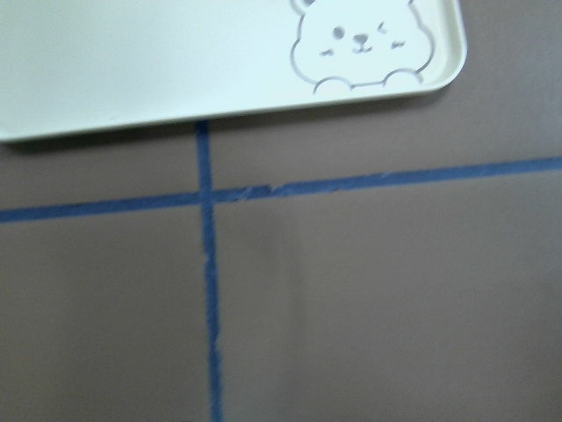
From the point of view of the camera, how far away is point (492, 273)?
0.32m

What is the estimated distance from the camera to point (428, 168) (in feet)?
1.07

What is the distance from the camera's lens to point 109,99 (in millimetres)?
324

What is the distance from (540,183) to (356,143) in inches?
5.99

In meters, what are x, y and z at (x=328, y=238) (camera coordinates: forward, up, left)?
(0.320, -0.023, -0.037)

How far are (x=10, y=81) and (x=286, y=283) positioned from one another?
27.6 cm

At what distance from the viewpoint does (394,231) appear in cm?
32.2

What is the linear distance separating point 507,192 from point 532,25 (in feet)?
0.48

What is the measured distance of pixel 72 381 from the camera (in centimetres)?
30.6

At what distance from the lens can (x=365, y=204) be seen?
324 millimetres

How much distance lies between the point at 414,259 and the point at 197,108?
0.688 ft

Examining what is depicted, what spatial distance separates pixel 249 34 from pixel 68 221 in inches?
8.19

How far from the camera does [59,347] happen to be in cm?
30.8

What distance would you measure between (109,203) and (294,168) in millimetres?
149

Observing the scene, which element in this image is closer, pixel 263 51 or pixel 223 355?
pixel 223 355

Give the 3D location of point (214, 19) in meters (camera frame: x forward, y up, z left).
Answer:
(0.334, 0.156, 0.055)

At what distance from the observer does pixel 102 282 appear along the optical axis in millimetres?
314

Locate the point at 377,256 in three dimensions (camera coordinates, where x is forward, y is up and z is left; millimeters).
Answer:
(319, -37, -75)

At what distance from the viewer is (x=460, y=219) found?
0.32 metres
